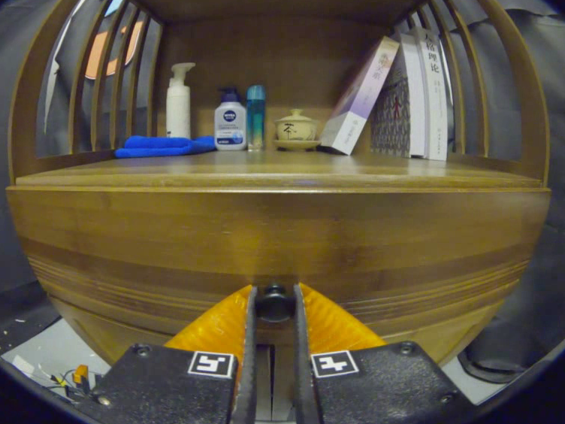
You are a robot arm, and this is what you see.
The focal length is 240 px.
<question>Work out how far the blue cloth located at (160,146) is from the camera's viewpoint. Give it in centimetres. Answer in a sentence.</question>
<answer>The camera's distance to the blue cloth located at (160,146) comes out to 31.8 centimeters.</answer>
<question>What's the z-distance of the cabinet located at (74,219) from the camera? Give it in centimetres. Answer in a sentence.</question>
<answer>As far as I can tell, the cabinet located at (74,219) is 13.5 centimeters from the camera.</answer>
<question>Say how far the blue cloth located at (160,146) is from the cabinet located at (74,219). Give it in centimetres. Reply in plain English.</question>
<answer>Straight-line distance, the blue cloth located at (160,146) to the cabinet located at (74,219): 22.1 centimeters.</answer>
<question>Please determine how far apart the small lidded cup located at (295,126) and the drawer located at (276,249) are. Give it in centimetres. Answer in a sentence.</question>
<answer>The segment joining the small lidded cup located at (295,126) and the drawer located at (276,249) has a length of 29.8 centimeters.</answer>
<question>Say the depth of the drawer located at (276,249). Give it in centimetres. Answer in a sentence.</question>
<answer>From where the picture was taken, the drawer located at (276,249) is about 14.7 centimeters away.</answer>
